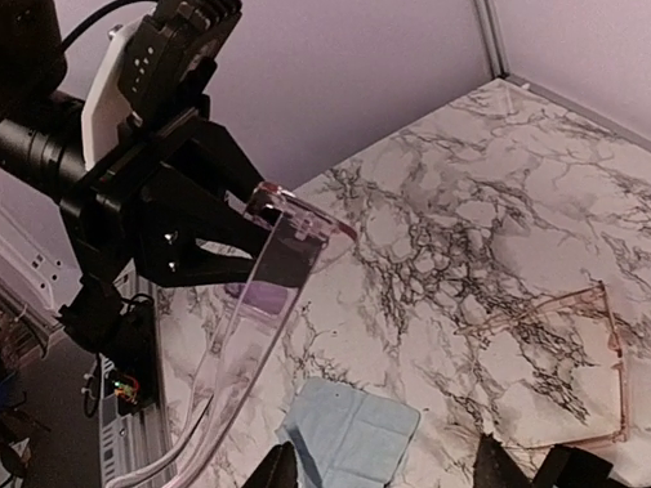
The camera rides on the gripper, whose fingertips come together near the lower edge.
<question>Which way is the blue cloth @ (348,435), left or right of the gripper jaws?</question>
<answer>left</answer>
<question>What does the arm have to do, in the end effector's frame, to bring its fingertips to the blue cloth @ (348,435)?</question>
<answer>2.9 cm left, 24.9 cm down, 21.0 cm forward</answer>
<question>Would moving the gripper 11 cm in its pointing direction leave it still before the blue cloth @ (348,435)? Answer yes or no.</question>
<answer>yes</answer>
